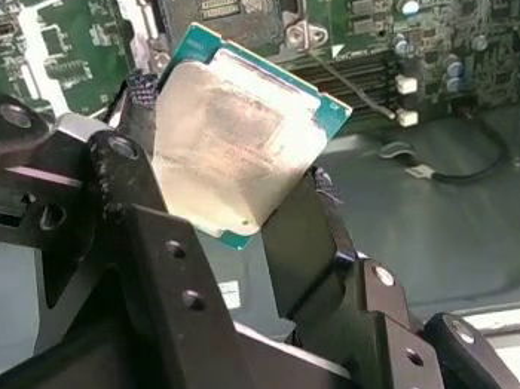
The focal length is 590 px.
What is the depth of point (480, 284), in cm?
23.6
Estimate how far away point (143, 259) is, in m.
0.082
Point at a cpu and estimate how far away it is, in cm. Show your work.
Position in the image: (234, 150)
Endpoints: (156, 101), (297, 180)
Apparent size = √((297 - 156)² + (180 - 101)²) = 162 px
Physical size ≈ 4.1 cm
Distance from the camera = focal length × physical size / apparent size = 590 × 4.1 / 162 = 14.9 cm
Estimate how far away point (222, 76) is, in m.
0.135
